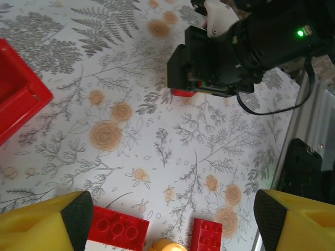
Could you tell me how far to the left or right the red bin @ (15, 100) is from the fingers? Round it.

It's 15 centimetres left.

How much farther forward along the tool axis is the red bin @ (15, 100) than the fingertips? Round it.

Roughly 12 centimetres ahead of the tips.

